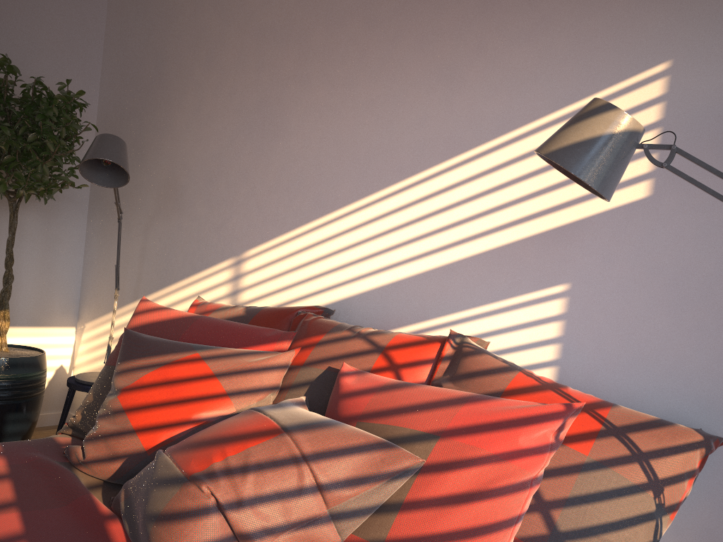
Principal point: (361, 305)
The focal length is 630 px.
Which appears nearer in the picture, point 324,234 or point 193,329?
point 193,329

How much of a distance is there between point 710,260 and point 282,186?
1.71 m

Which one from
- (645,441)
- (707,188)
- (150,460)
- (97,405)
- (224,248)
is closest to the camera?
(707,188)

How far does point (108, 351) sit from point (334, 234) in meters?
1.40

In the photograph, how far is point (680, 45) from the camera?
67.4 inches

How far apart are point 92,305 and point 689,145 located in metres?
3.31

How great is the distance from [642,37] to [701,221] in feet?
1.85

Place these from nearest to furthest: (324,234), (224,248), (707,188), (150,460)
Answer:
(707,188) → (150,460) → (324,234) → (224,248)

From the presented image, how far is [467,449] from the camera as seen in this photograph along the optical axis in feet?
4.49

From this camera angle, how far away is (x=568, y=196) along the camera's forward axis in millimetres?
1902

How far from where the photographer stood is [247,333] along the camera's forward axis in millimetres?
2189

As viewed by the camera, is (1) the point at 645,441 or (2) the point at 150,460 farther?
(2) the point at 150,460

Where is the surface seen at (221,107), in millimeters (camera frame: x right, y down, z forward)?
(-679, -958, 3028)

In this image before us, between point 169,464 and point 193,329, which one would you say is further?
point 193,329

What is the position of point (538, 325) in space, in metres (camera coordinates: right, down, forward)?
(0.55, 0.06, 1.95)

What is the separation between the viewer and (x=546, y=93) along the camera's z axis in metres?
1.96

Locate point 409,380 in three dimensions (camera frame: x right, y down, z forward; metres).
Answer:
(0.14, 0.23, 1.88)

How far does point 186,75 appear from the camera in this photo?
323 centimetres

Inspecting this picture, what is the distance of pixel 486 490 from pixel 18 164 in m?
2.89

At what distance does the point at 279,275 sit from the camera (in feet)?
8.94

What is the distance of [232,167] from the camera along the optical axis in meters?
2.96

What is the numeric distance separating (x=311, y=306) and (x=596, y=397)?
113 centimetres

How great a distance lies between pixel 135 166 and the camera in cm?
352
